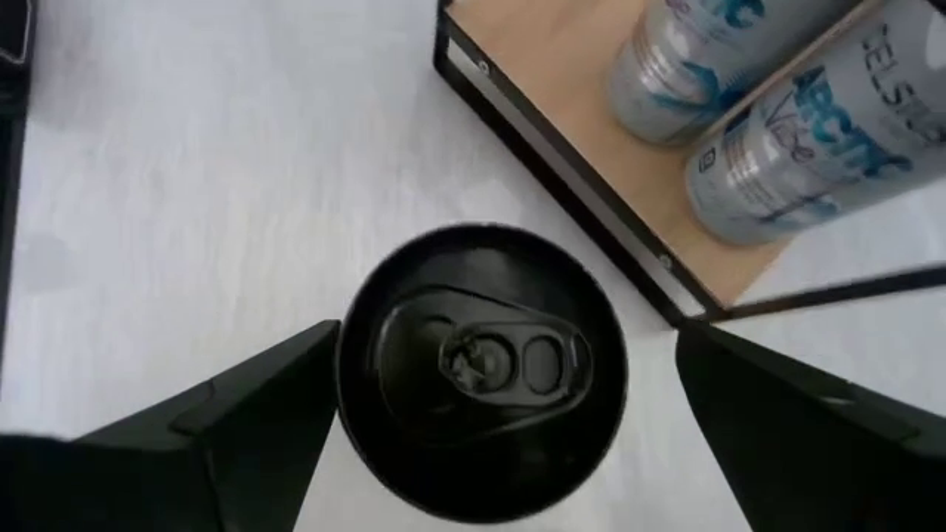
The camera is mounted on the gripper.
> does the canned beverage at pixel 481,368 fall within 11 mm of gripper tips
No
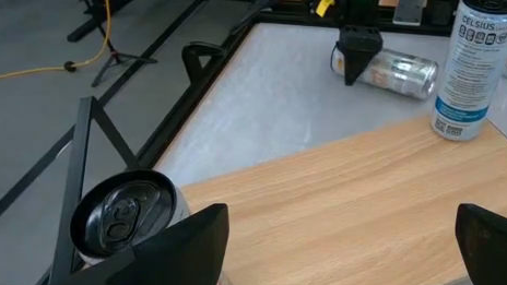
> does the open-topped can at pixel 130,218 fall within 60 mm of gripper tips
No
